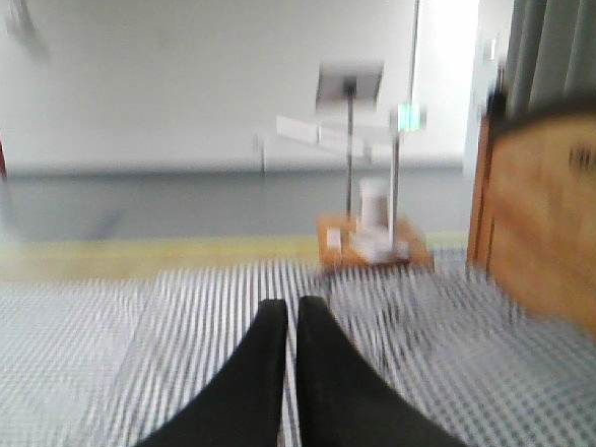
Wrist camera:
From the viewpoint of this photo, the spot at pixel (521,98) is 122 cm away.
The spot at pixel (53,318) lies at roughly 141 cm from the camera.
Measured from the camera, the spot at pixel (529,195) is 121 cm away.
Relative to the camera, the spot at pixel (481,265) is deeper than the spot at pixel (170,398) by 59 cm.
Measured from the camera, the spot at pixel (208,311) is 130 cm away.
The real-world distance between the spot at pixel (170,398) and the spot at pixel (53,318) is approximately 61 cm.
